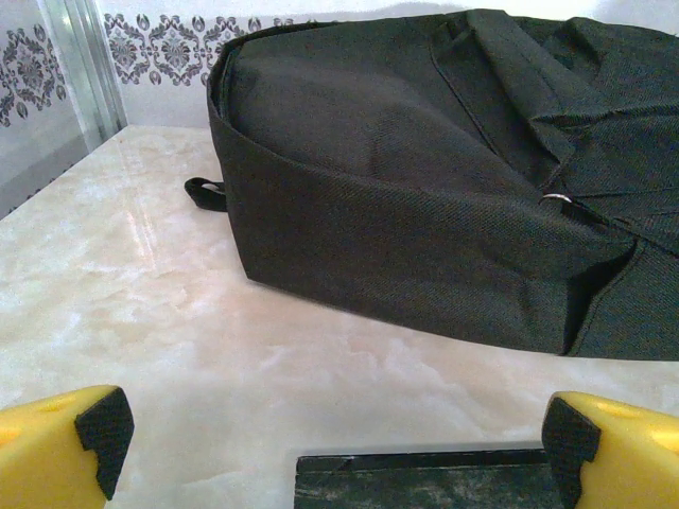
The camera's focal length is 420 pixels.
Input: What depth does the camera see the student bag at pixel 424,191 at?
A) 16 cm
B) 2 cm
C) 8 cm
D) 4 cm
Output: A
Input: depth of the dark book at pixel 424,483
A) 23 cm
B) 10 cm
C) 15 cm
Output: C
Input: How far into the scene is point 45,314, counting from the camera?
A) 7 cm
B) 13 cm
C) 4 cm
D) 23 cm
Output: D
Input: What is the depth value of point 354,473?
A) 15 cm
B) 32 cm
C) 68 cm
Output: A
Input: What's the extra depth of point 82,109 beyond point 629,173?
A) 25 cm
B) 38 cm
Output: A
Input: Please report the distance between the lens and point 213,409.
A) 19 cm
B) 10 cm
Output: A
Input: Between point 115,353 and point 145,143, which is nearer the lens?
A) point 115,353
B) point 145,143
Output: A
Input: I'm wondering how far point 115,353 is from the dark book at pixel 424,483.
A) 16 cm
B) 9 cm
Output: A
